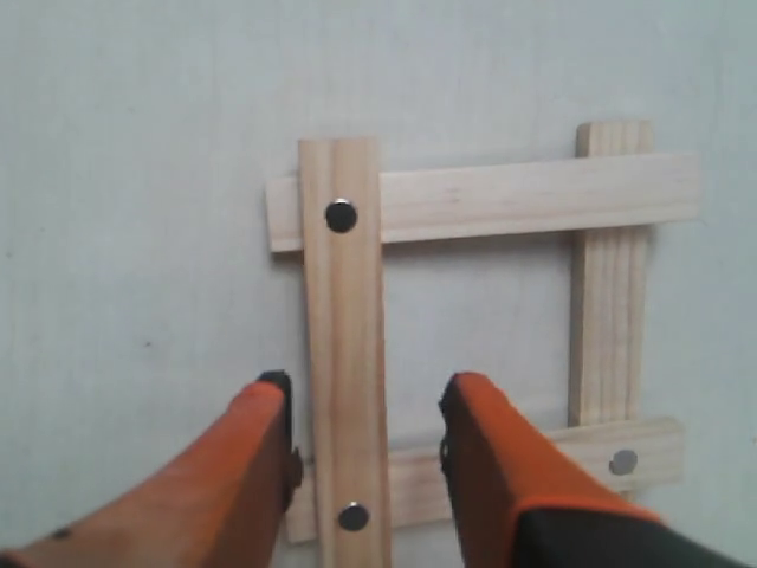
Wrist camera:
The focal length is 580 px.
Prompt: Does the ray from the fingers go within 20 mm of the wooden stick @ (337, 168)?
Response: no

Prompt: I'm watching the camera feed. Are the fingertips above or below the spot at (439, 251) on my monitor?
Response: below

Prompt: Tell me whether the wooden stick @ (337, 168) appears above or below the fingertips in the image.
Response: above

